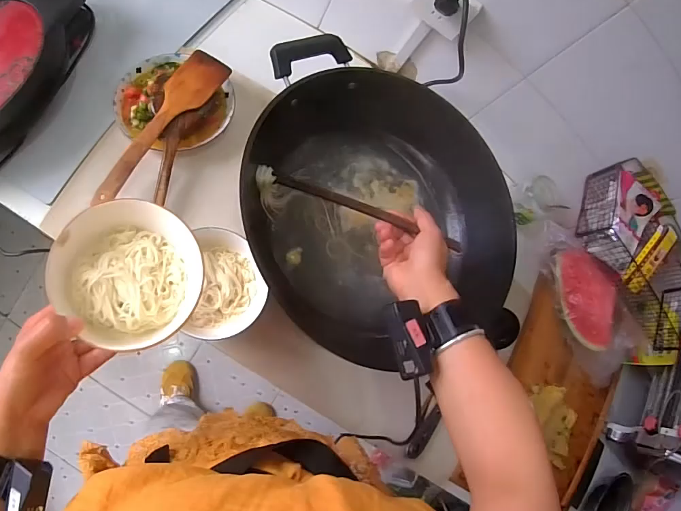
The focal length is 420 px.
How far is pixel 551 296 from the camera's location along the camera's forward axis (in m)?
0.765

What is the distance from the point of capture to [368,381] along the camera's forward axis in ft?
2.015

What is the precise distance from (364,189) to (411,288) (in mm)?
178

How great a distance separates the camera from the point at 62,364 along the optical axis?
0.969ft

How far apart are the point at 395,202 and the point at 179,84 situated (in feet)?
1.119

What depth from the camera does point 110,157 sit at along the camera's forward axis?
1.771 feet

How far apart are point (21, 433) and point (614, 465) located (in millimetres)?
1092

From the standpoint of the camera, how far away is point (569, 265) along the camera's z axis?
29.04 inches

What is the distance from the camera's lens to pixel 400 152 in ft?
1.913

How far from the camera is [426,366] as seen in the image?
1.210ft

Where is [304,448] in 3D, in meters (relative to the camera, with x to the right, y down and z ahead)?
(-0.028, 0.181, 0.365)

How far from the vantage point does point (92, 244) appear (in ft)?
1.052

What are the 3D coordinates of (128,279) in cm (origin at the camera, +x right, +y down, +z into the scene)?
(-17.7, 1.7, 31.9)

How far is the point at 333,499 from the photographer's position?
9.26 inches

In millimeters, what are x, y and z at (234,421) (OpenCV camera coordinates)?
(-114, 184, 428)
